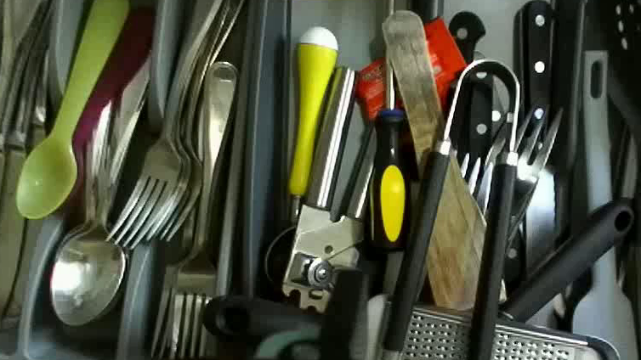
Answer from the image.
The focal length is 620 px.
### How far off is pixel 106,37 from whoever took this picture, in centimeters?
About 44.5 cm.

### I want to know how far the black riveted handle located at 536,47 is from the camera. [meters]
About 0.437 m.

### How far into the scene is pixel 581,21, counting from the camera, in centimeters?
About 42.2 cm.

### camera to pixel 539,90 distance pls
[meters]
About 0.436 m.

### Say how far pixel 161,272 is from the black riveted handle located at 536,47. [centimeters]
About 30.9 cm.

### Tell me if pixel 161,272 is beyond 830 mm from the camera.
No.

